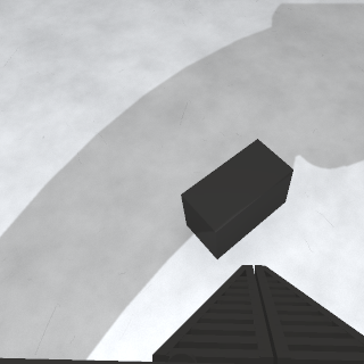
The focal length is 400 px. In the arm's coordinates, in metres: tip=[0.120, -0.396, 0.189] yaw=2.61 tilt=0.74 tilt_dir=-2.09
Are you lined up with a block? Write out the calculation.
Block: pixel (237, 197)
Going straight down, the gripper lands at: (239, 360)
Error right in the image ≈ -0.003 m
Error up in the image ≈ 0.104 m
Image right, in the arm's axes = (cos(yaw), sin(yaw)) = (cos(2.61), sin(2.61)) = (-0.862, 0.507)
Image up, in the arm's axes = (-sin(yaw), cos(yaw)) = (-0.507, -0.862)
Move = error right · image right + error up · image up = -0.003 · (-0.862, 0.507) + 0.104 · (-0.507, -0.862) = (-0.050, -0.091) m
Target = tip + move = (0.120, -0.396) + (-0.050, -0.091) = (0.070, -0.487) m
Distance to move = √((-0.050)² + (-0.091)²) = 0.104 m
Lined up (within 0.02 m)? 0.104 ≥ 0.02, so no
